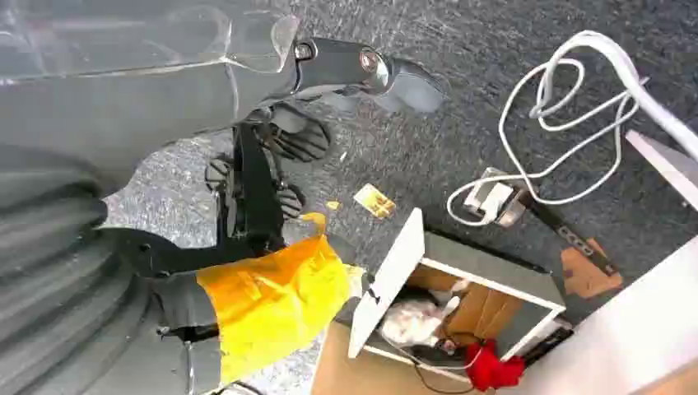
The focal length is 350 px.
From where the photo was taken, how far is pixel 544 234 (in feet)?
2.549

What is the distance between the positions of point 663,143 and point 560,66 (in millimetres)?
250

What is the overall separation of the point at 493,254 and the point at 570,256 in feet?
0.559

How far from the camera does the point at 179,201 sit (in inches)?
34.81

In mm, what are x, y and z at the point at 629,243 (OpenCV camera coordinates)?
(600, 98, 762)

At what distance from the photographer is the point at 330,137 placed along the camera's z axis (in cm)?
73.3

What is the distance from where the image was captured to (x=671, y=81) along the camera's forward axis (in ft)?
1.925

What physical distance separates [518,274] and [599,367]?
0.915 ft

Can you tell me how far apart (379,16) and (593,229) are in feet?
2.046

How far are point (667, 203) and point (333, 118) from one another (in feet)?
2.272

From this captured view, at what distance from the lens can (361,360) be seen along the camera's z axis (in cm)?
94.5

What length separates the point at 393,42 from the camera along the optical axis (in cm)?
62.2

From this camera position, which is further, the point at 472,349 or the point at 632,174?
the point at 472,349

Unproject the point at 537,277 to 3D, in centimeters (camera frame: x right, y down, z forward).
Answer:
(41.8, 18.0, 80.1)

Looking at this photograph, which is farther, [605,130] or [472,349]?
[472,349]

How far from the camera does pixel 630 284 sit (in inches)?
32.18

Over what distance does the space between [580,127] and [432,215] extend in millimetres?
331

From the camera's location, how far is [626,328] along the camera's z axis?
2.525ft

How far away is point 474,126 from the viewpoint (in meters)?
0.676

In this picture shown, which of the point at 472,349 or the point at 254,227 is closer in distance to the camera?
the point at 254,227

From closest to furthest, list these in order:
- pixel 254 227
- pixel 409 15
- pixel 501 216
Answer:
pixel 254 227, pixel 409 15, pixel 501 216

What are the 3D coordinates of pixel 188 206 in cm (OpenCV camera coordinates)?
(-42.2, 1.7, 88.9)

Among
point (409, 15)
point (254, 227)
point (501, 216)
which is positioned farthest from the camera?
point (501, 216)
